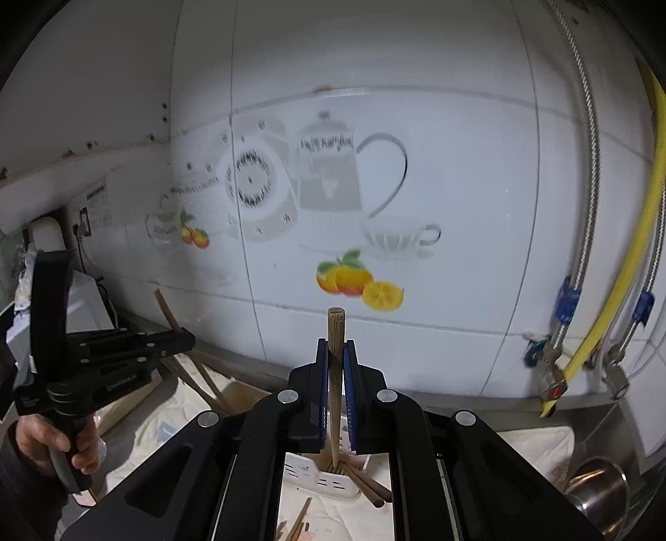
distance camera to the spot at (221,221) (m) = 0.304
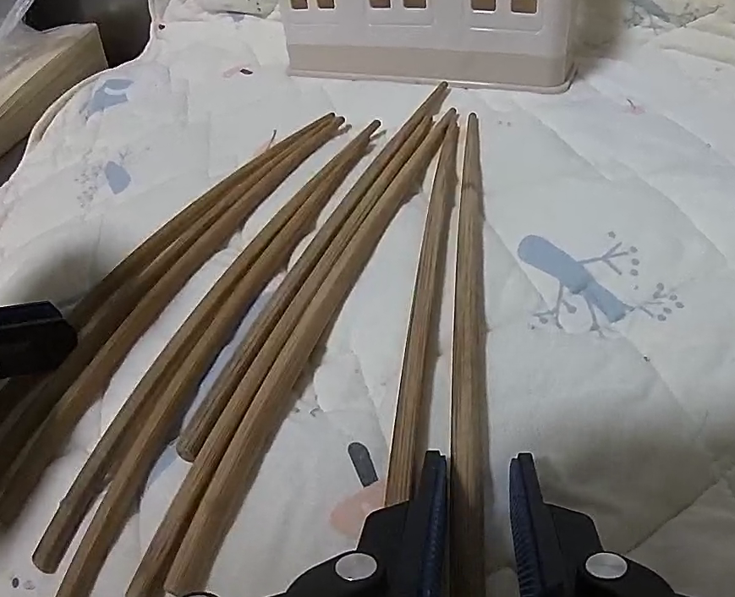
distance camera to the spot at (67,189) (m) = 0.282
